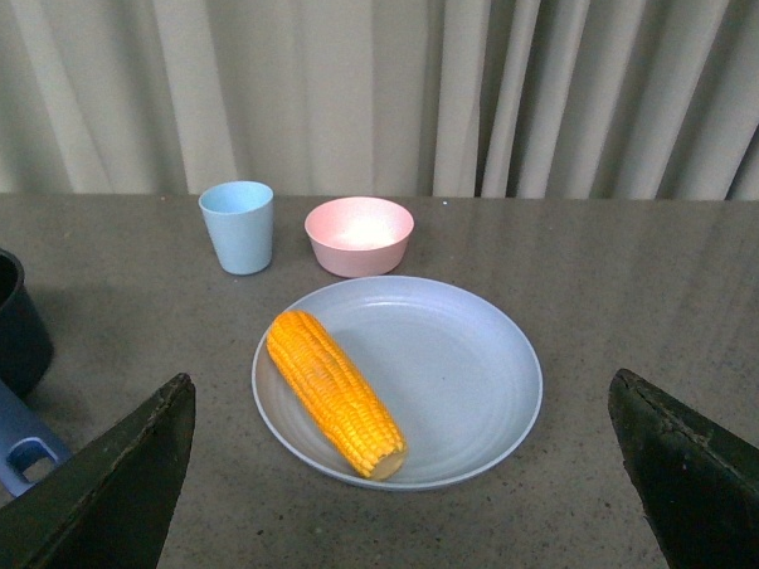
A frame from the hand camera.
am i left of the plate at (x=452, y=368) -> Yes.
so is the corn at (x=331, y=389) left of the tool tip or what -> Yes.
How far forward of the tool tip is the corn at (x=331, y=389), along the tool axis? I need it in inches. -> Roughly 7.2 inches.
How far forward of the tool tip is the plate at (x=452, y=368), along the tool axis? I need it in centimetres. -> Roughly 25.2 centimetres.
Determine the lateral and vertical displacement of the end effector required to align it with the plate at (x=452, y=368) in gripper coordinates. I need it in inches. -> 2.8 inches to the right, then 8.4 inches down.
